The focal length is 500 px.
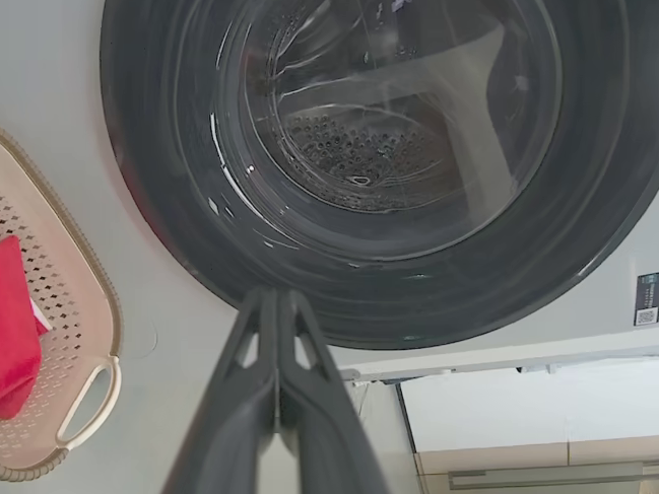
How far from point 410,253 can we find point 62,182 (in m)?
0.285

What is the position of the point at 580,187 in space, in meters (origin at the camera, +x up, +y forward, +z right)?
(0.042, 0.363, 0.176)

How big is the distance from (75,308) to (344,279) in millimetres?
230

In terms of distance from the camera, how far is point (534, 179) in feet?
1.246

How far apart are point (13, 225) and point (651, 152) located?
454mm

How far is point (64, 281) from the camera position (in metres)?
0.396

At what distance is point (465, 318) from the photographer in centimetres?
41.2

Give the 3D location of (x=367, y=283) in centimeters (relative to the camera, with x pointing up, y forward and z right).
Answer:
(-3.1, 42.3, 3.1)

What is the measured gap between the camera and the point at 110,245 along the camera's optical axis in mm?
410

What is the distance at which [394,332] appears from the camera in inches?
16.54

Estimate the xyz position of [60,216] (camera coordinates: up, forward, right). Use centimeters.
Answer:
(2.3, 36.9, -20.8)

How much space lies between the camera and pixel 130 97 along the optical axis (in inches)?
13.26

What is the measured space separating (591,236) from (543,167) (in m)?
0.059

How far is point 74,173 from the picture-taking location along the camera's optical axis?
1.212ft

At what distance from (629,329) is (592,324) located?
0.107 feet

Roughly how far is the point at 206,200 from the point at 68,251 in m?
0.119

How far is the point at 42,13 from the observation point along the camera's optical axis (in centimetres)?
30.4

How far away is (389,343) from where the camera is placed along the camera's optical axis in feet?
1.381
